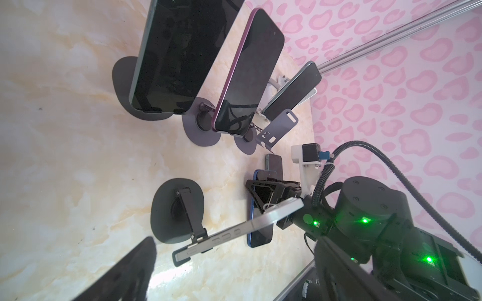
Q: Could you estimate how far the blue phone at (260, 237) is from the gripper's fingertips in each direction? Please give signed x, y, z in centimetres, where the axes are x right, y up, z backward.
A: (5.5, -12.2, -26.2)
